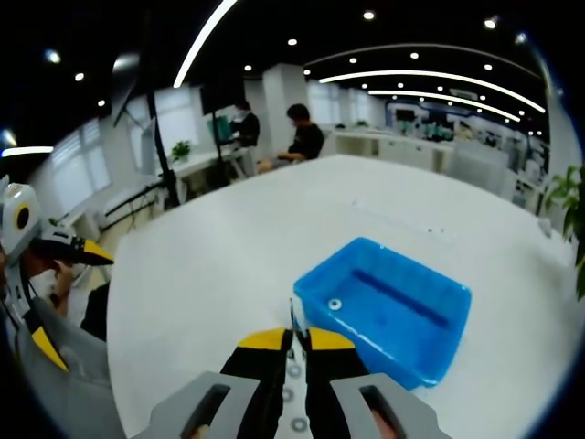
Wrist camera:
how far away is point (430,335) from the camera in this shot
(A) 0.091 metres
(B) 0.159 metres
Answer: B
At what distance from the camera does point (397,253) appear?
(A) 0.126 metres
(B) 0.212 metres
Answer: B
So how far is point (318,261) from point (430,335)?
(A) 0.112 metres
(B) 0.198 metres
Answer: B
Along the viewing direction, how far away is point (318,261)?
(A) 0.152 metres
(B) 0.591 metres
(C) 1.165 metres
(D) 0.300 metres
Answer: D
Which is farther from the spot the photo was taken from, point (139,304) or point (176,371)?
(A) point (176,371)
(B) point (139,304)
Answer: B
